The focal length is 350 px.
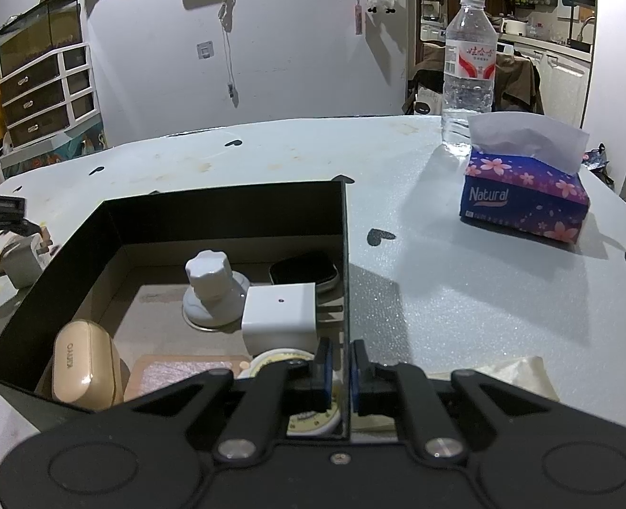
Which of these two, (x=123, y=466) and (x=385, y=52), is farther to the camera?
(x=385, y=52)

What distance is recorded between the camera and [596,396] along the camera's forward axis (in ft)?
0.479

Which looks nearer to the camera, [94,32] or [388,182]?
[388,182]

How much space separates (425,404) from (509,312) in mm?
180

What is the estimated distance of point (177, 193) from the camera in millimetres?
242

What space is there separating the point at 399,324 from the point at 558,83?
208.7 cm

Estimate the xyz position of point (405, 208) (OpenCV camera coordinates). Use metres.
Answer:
(0.087, -0.044, 0.325)

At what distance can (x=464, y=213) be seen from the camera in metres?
0.294

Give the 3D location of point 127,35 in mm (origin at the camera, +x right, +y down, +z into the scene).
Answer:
(-661, -752, 928)

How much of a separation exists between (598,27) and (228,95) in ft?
5.678

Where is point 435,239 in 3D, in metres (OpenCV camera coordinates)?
(0.102, -0.012, 0.282)

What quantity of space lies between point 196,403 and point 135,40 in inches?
51.48

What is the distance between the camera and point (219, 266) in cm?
21.7

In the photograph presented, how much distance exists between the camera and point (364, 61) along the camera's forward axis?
1007 millimetres

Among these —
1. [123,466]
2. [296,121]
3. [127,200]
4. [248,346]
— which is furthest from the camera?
[296,121]

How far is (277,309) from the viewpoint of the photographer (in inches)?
7.71

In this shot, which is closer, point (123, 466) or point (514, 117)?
point (123, 466)

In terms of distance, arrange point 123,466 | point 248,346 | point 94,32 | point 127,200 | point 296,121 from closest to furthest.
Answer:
point 123,466 → point 248,346 → point 127,200 → point 296,121 → point 94,32

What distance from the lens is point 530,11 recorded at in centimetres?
203.3

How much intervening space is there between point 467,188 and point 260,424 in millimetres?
273

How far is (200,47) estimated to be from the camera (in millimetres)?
979

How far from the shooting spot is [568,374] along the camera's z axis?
0.534 ft

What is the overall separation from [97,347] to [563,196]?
0.352m
